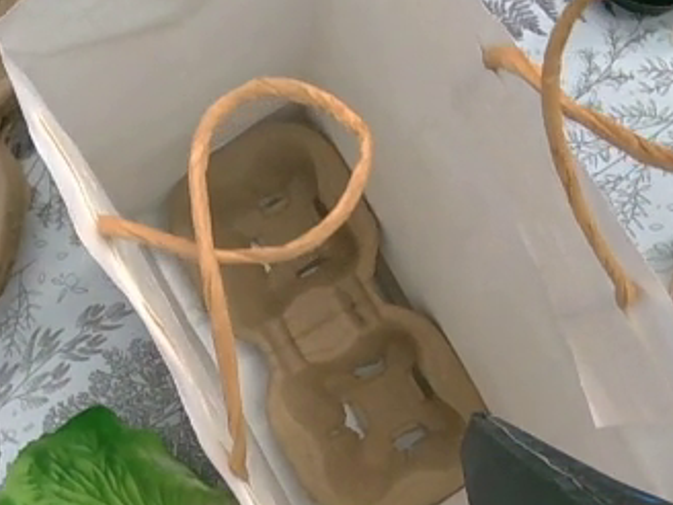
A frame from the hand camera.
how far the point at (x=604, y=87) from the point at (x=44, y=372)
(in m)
about 0.373 meters
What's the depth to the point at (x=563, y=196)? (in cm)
about 22.9 centimeters
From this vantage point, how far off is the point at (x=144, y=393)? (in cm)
about 45.8 centimeters
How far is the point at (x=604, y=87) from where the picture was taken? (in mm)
about 512 millimeters
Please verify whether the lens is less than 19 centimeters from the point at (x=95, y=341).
no
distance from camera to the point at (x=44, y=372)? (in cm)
about 45.4 centimeters
